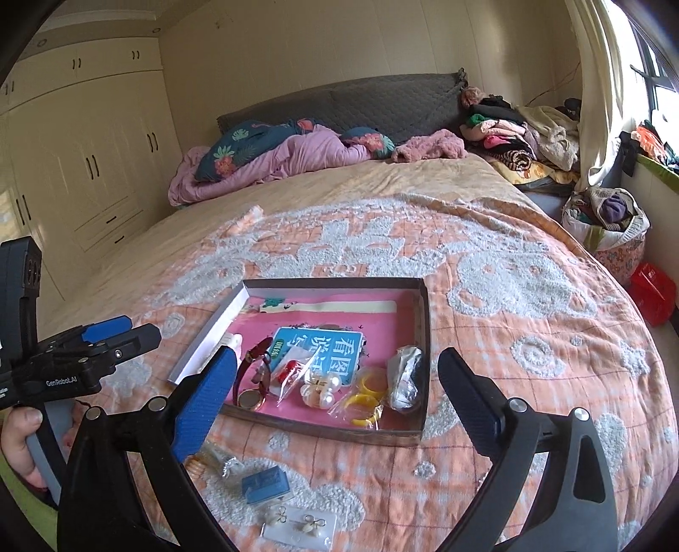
The spot at pixel column 347, row 66 and the spot at pixel column 182, row 474: which is further from the camera?
the spot at pixel column 347, row 66
The spot at pixel column 344, row 211 and the spot at pixel column 439, row 125: which is further from the camera?
the spot at pixel column 439, row 125
The spot at pixel column 269, row 85 and the spot at pixel column 388, row 94: which is further from the camera?
the spot at pixel column 269, row 85
What's the range from the camera to the spot at pixel column 340, row 89?
1.64 m
Find the distance between the spot at pixel column 340, row 89 and the spot at pixel column 388, row 94.
0.37 m
Length of the straight line joining the spot at pixel column 347, row 66 and the spot at pixel column 439, row 125?
0.92 m
